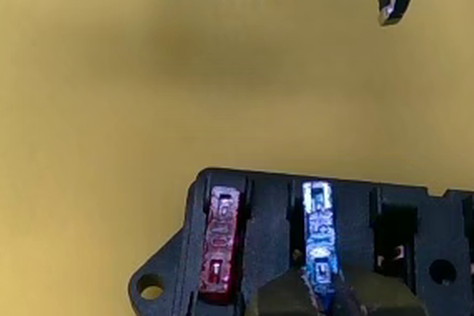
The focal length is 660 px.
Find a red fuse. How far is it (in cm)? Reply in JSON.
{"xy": [222, 243], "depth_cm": 11.1}
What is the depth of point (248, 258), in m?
0.113
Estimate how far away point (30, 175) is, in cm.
13.7
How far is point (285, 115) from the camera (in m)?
0.149
